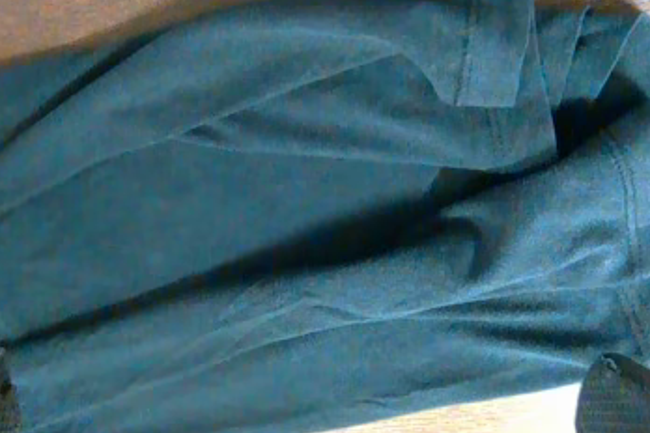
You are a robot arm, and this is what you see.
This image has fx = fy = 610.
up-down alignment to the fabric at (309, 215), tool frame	Down: 7.6 centimetres.
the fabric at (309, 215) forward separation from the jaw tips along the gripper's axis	18.7 centimetres.
